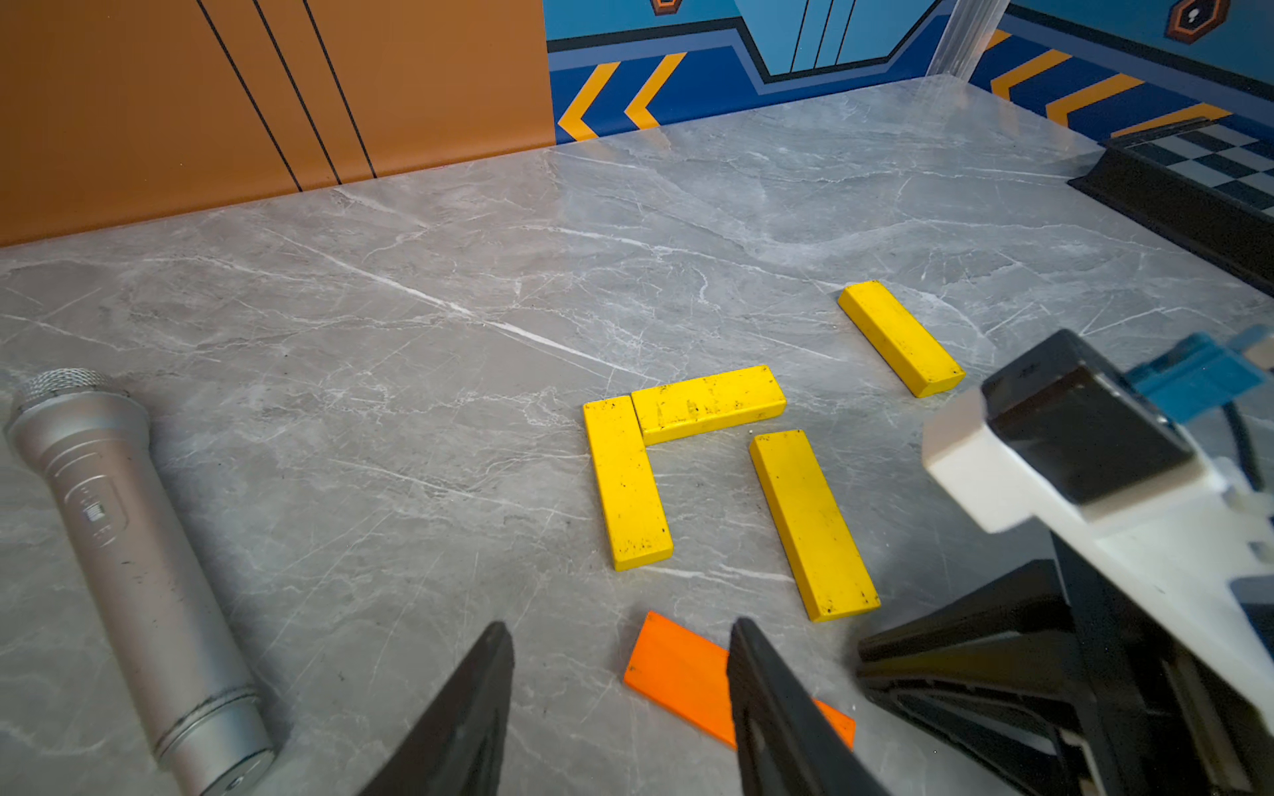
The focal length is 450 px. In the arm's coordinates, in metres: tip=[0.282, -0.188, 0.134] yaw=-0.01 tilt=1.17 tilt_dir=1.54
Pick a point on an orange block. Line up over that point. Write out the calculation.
Orange block: at (674, 672)
Spot straight below the gripper: (612, 716)
Error right in the image ≈ 0.026 m
Error up in the image ≈ 0.012 m
Image right, in the arm's axes = (cos(yaw), sin(yaw)) = (cos(-0.01), sin(-0.01)) = (1.000, -0.010)
Image up, in the arm's axes = (-sin(yaw), cos(yaw)) = (0.010, 1.000)
Move = error right × image right + error up × image up = 0.026 × (1.000, -0.010) + 0.012 × (0.010, 1.000) = (0.026, 0.012) m
New position = tip + move = (0.282, -0.188) + (0.026, 0.012) = (0.308, -0.176) m
Distance to move = √(0.026² + 0.012²) = 0.029 m
Lined up to begin with (within 0.02 m)? 0.029 ≥ 0.02, so no
